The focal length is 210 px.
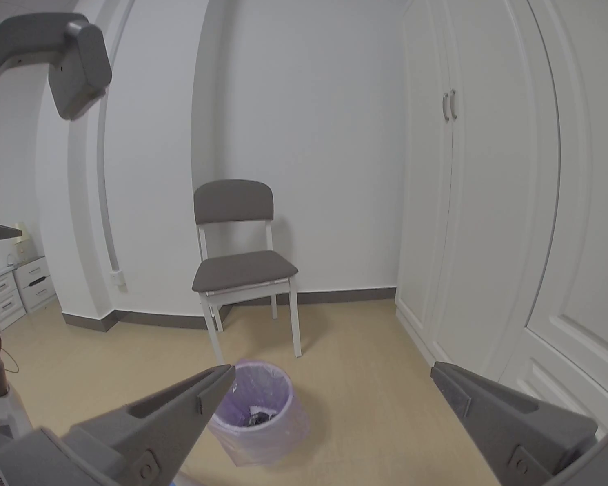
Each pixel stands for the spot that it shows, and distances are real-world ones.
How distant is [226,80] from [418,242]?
140.8 cm

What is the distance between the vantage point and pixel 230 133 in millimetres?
1157

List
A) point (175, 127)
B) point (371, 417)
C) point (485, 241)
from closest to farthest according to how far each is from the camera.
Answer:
point (485, 241) < point (371, 417) < point (175, 127)

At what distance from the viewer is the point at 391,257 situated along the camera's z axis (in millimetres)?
1297

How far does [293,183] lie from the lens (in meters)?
1.215

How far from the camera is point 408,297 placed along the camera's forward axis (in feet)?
3.161

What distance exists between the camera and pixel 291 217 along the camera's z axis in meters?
1.259

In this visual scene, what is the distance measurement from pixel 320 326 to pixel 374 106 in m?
1.319

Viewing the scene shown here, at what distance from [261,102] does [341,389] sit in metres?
1.490

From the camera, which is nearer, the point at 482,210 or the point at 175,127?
the point at 482,210

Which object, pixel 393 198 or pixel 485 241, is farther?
pixel 393 198

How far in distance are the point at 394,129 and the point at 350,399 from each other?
4.605 ft

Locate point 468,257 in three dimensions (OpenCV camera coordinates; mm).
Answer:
(506, 34, 534)

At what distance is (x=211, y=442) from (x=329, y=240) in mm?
1131

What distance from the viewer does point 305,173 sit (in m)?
1.200

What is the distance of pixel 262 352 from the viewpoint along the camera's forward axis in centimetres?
92.9

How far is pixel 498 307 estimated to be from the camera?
39.7cm

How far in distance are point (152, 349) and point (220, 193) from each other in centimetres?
88.8

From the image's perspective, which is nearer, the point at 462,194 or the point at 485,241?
the point at 485,241

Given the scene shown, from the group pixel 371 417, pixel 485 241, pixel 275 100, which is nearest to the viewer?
pixel 485 241

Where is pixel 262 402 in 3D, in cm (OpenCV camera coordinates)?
(-14.3, 48.9, 55.0)

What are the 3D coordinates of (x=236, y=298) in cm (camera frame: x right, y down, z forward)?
(-24.4, 19.5, 73.1)

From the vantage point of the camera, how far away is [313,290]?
1.357 meters
